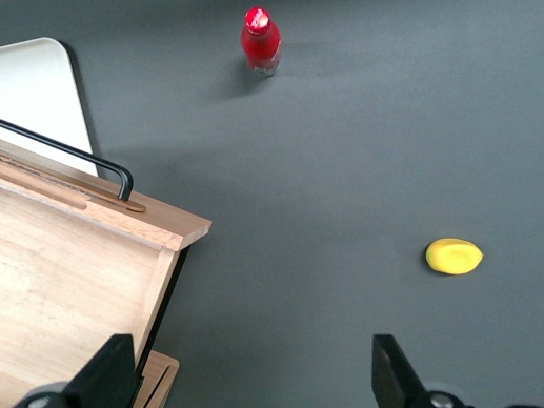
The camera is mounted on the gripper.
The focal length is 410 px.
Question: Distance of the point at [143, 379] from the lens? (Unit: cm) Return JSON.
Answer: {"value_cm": 59.9}

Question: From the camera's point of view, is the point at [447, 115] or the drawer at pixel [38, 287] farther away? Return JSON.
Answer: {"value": "point at [447, 115]"}

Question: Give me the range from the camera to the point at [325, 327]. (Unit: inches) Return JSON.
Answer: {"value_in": 27.2}

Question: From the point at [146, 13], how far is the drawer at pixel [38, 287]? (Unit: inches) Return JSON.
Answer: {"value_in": 17.3}

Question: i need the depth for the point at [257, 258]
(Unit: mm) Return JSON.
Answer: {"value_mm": 677}

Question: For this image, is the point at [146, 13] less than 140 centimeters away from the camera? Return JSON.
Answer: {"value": true}

